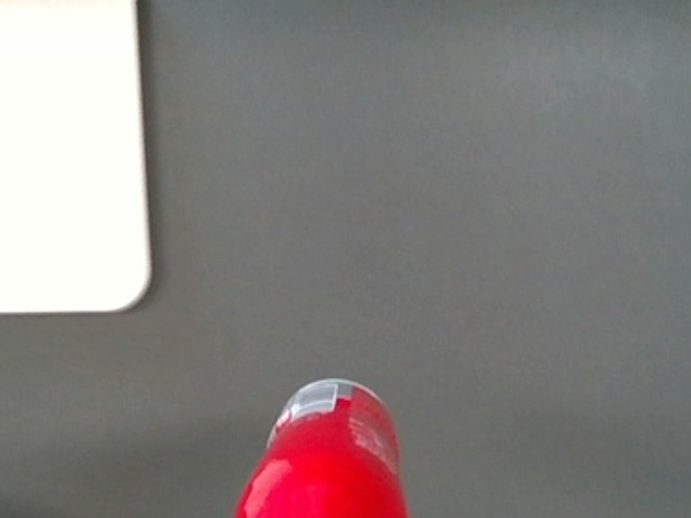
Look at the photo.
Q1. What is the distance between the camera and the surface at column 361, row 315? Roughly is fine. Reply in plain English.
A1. Close to 54 cm.

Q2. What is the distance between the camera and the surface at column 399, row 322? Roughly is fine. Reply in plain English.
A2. Close to 54 cm.

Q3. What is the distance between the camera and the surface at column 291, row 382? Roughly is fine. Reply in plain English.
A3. Close to 54 cm.

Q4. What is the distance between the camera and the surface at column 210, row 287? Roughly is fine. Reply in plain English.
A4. Close to 54 cm.

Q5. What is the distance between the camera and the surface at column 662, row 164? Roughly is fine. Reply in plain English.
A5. Close to 53 cm.

